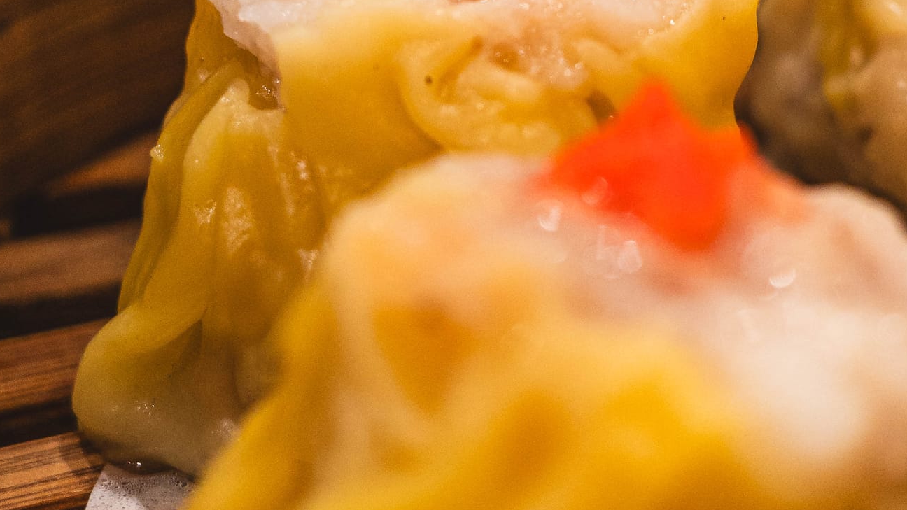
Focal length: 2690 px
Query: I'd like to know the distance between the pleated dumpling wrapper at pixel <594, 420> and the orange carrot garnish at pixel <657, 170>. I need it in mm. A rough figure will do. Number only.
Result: 16
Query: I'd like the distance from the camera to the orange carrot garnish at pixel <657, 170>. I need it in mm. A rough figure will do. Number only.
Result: 149
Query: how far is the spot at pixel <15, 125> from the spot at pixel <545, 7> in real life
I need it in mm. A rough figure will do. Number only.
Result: 55
